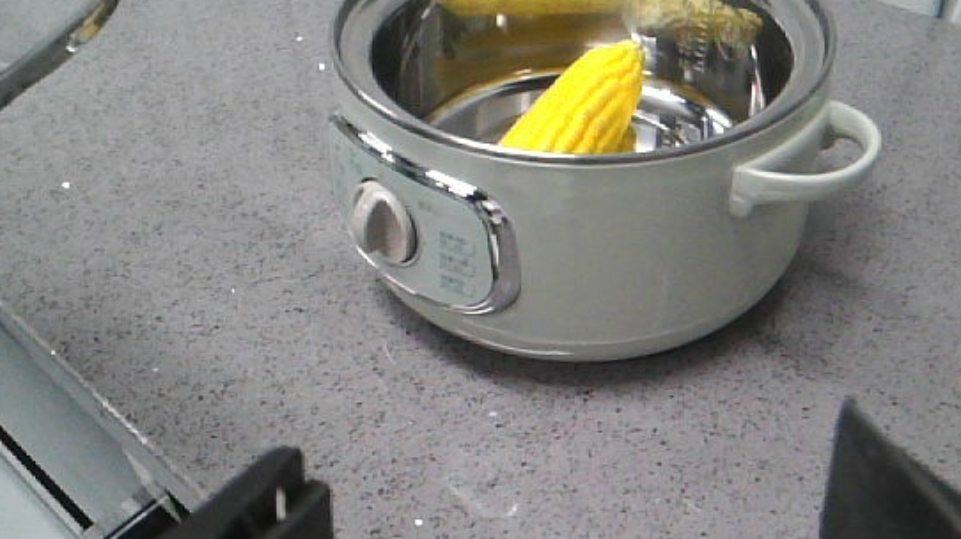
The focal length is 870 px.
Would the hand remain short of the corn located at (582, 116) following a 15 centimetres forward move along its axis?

yes

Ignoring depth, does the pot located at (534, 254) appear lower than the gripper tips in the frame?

No.

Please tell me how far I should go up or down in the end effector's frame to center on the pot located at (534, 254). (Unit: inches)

For the arm to point straight at the pot located at (534, 254), its up/down shift in the tool frame is 2.0 inches down.

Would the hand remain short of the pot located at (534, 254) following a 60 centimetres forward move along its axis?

no

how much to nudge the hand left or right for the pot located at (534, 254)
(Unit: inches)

Laterally, the pot located at (534, 254) lies away from the gripper tips by 0.5 inches left.

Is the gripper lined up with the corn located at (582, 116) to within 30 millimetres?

yes

